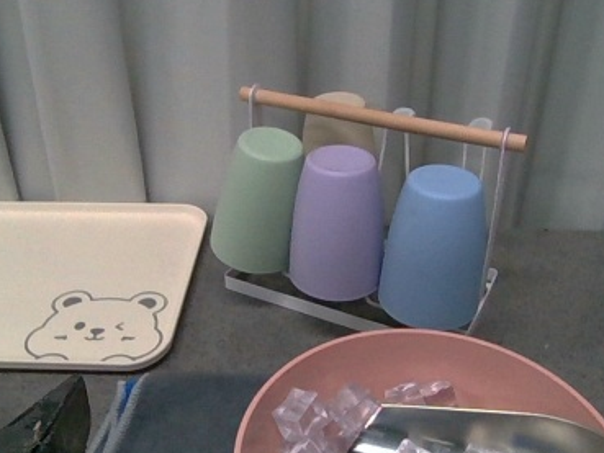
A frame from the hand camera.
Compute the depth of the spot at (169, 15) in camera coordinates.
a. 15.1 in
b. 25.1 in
b

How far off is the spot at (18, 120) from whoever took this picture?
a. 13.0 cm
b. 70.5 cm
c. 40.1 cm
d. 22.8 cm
b

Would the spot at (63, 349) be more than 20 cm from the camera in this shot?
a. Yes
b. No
a

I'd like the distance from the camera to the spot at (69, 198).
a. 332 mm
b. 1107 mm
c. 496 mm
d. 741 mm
d

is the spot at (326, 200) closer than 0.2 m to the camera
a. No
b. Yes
a

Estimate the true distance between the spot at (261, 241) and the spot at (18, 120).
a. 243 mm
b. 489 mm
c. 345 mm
c

